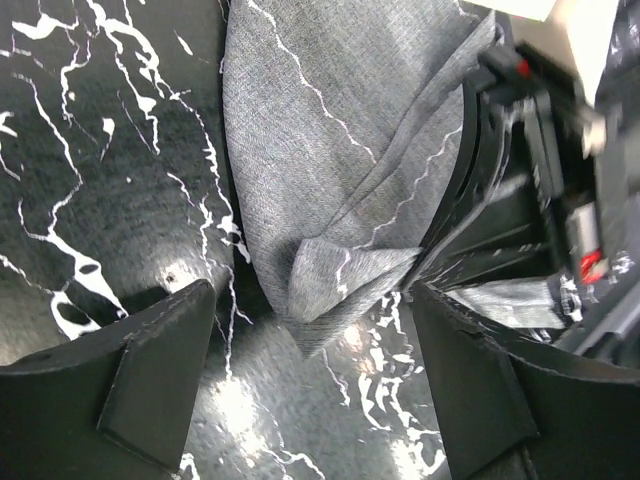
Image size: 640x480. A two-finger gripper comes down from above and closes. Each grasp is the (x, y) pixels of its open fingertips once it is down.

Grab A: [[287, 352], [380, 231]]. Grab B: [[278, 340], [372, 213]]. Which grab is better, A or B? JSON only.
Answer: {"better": "A", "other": "slips"}

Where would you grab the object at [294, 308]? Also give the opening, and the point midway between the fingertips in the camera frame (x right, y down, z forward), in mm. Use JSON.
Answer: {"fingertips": [[272, 209], [379, 326]], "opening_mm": 89, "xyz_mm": [4, 15, 206]}

